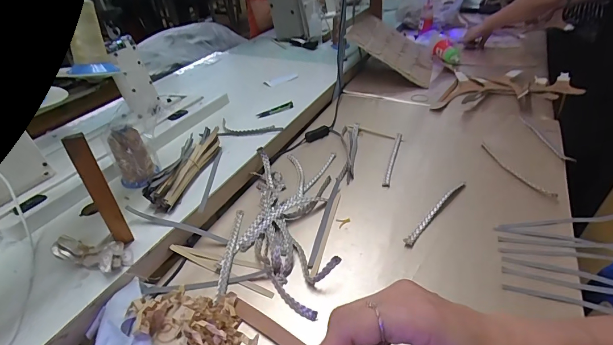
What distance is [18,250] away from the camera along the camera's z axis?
1.692ft

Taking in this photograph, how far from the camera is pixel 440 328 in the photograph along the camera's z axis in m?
0.181

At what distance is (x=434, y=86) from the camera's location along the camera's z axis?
0.983 metres

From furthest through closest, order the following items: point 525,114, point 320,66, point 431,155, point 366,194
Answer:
point 320,66 → point 525,114 → point 431,155 → point 366,194

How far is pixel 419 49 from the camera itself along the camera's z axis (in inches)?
45.66

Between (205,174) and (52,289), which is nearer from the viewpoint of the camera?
(52,289)

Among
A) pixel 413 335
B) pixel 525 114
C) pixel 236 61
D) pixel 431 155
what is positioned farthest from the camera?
pixel 236 61

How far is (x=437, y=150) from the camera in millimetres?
713

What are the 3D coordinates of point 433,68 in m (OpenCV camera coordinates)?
(0.406, -0.333, 1.075)

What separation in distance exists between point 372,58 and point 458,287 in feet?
2.350

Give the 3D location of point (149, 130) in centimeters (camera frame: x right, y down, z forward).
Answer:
(-27.5, -7.3, 59.2)

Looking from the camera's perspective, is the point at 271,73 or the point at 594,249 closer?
the point at 594,249

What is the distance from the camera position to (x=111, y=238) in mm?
500

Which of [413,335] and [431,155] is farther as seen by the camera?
[431,155]

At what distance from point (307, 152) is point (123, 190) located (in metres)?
0.368

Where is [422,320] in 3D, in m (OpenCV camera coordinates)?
(0.062, 0.079, 0.182)

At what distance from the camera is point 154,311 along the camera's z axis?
420mm

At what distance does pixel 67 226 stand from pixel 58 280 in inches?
4.61

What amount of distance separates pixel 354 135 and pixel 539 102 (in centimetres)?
47.6

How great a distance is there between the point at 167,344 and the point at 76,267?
0.610 ft

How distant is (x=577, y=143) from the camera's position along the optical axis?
3.075 feet

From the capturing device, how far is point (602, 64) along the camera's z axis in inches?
34.51

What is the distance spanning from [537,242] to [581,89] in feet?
1.893
